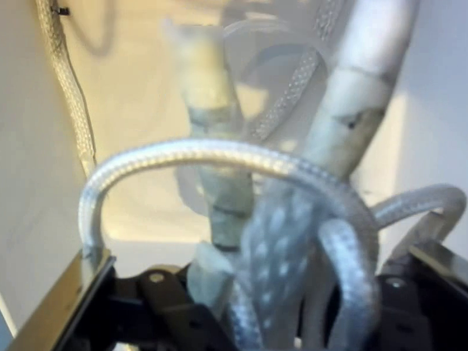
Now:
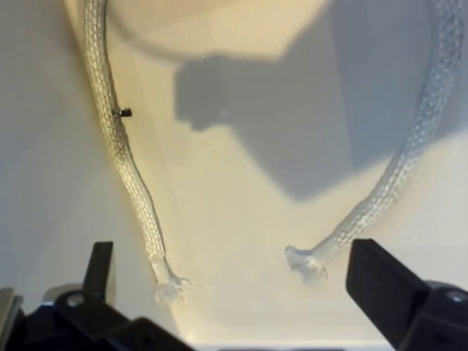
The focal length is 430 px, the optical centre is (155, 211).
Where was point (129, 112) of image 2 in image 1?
[67, 11]
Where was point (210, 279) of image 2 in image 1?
[132, 179]
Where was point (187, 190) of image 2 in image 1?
[116, 93]
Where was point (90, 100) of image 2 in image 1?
out of view
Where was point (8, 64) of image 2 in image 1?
out of view
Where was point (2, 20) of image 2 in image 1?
out of view
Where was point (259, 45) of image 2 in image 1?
out of view
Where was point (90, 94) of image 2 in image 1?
out of view
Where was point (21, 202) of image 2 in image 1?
out of view
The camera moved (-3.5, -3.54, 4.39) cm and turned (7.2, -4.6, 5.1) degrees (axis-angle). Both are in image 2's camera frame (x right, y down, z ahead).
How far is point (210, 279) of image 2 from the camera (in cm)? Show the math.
Match in image 1: (132, 179)
Lens distortion: small
With the camera's turn undone = (132, 179) rotated by (-7.2, 4.6, -5.1) degrees = (166, 234)
Parallax in y = 234 − 279 = -45 px
Pixels from centre = 234 − 211 = 23 px
Depth = (focal length × move down − pixels from centre × move ahead) / parallax = (430 × (-3.54) − 23 × 4.39) / (-45) = (-1522.2 − 100.97) / (-45) = -1623.17 / (-45) = 36.1 cm
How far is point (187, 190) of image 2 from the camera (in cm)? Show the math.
Match in image 1: (116, 93)
Lens distortion: small
With the camera's turn undone = (116, 93) rotated by (-7.2, 4.6, -5.1) degrees = (144, 152)
Parallax in x = 144 − 187 = -43 px
Pixels from centre = 144 − 155 = -11 px
Depth = (focal length × move right − pixels from centre × move ahead) / parallax = (430 × (-3.5) − (-11) × 4.39) / (-43) = (-1505 − (-48.29)) / (-43) = -1456.71 / (-43) = 33.9 cm
